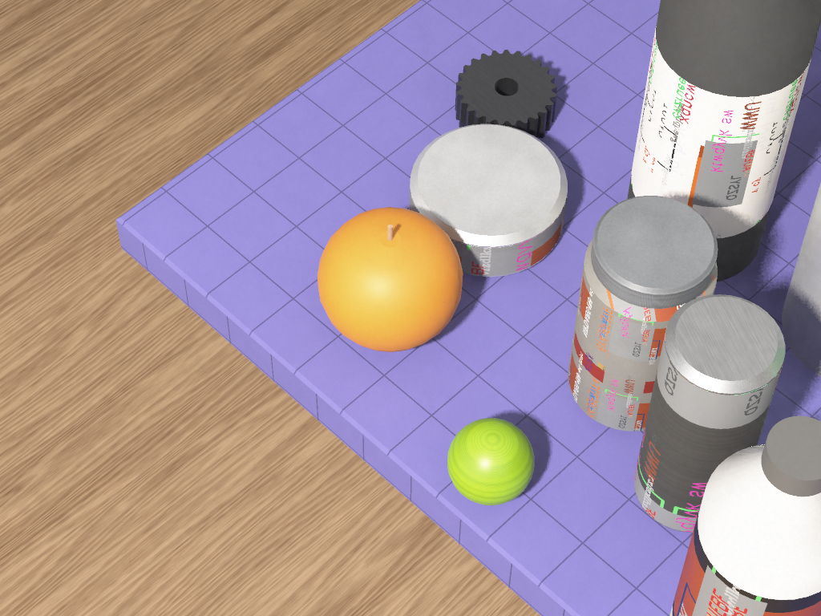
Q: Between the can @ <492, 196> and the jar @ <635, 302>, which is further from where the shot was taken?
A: Farther: the can
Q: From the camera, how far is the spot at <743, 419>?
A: Estimated at 32.1 in.
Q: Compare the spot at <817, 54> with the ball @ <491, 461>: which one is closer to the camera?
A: The ball @ <491, 461> sits closer.
